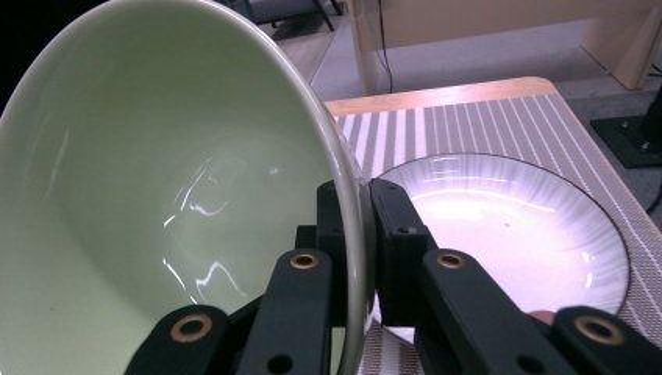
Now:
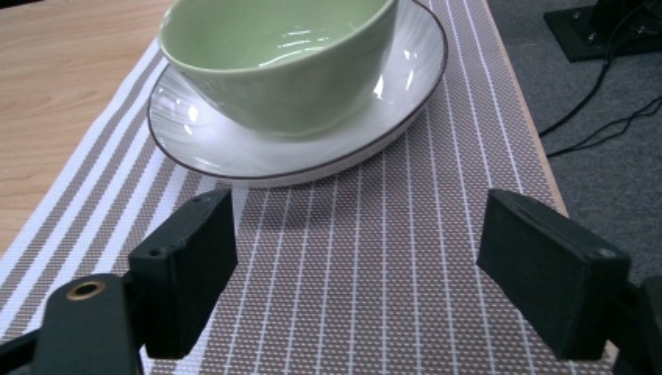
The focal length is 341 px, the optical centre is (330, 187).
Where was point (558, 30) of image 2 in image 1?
[607, 137]
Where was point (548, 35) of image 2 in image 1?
[598, 141]
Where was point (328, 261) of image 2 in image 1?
out of view
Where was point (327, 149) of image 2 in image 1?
hidden
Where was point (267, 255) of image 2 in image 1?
out of view
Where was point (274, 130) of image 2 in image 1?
hidden
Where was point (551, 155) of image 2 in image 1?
hidden
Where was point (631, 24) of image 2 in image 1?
out of view
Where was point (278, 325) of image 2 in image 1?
out of view
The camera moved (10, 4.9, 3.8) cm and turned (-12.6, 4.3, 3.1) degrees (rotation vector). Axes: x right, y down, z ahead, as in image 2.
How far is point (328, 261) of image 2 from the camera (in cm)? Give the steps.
In image 1: out of view, so can't triangulate
Depth ≈ 15.7 cm
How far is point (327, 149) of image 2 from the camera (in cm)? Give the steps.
In image 1: hidden, so can't triangulate
Depth ≈ 19.3 cm
